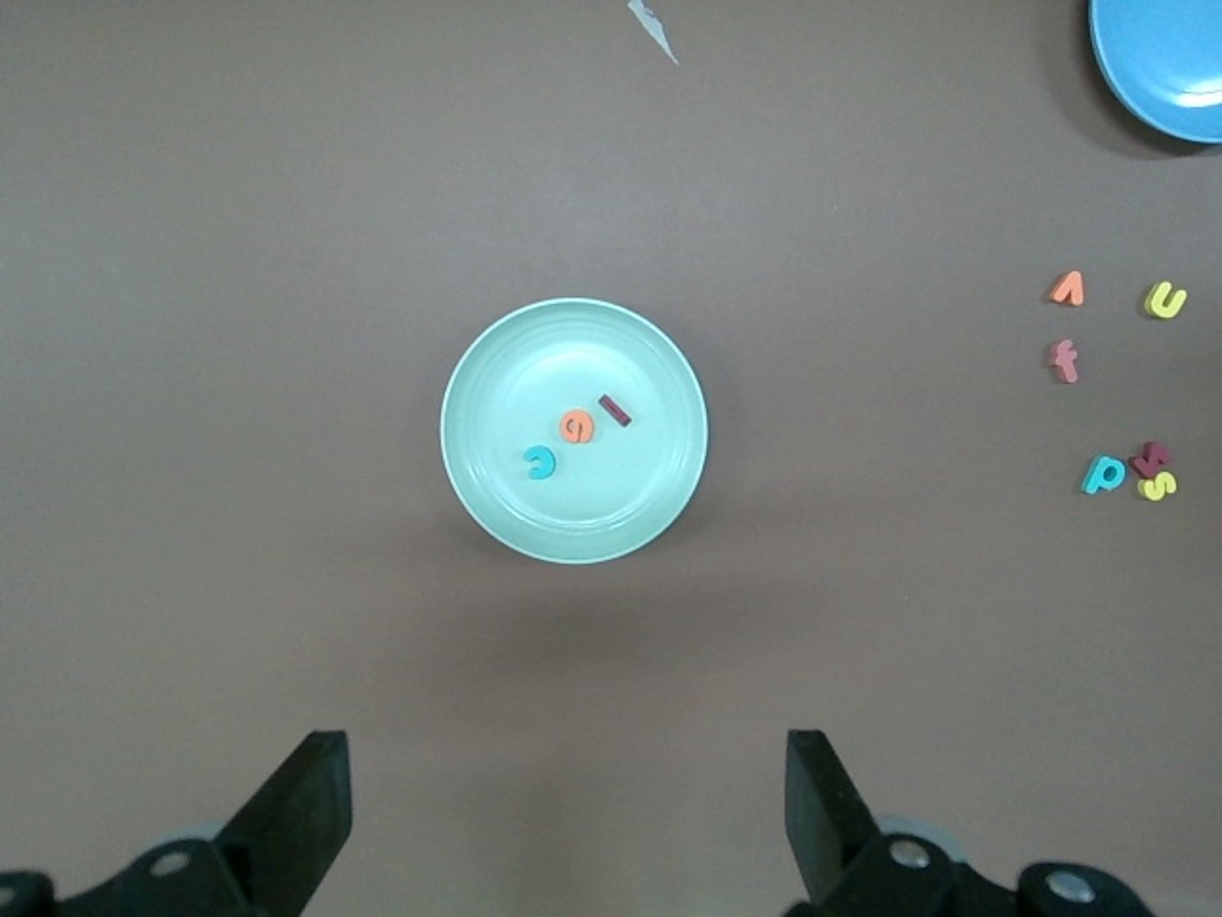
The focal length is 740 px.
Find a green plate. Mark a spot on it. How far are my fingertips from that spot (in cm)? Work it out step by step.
Where the fingertips would meet: at (570, 746), depth: about 16.4 cm
Green plate: at (554, 358), depth: about 55.8 cm
Forward = object depth - fingertip depth = 55.8 - 16.4 = 39.4 cm
Right of the fingertips: about -3.7 cm
Down from the fingertips: about -14.4 cm
Straight-line distance = sqrt(forward^2 + right^2 + down^2) = sqrt(39.4^2 + (-3.7)^2 + (-14.4)^2) = 42.1 cm
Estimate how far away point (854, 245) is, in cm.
55.4
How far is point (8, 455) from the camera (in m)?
0.57
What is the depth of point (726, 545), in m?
0.59
